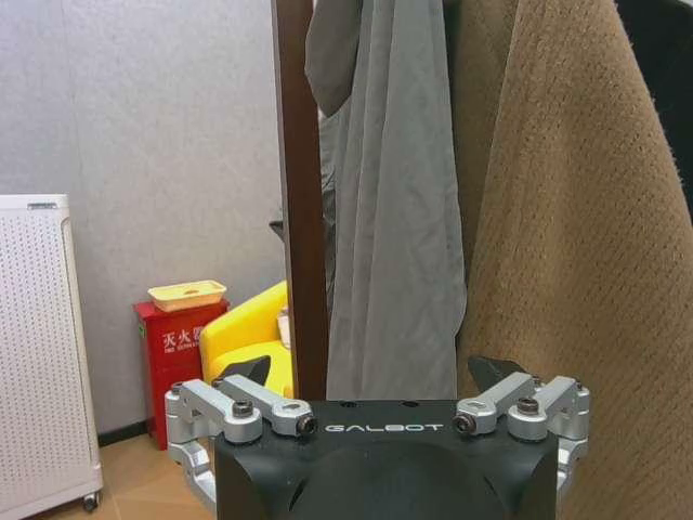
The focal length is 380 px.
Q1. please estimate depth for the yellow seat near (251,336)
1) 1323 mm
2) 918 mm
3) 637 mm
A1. 1) 1323 mm

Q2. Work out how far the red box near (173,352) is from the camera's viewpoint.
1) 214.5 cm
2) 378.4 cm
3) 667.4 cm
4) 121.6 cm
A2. 4) 121.6 cm

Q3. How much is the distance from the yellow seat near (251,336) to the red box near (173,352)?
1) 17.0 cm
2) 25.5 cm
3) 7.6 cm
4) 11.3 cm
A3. 2) 25.5 cm

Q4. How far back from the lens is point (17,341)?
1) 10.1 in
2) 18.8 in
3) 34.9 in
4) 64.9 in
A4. 3) 34.9 in

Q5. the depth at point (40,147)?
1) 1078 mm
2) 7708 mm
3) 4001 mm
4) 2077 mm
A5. 1) 1078 mm

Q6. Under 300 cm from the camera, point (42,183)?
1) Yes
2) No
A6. 1) Yes

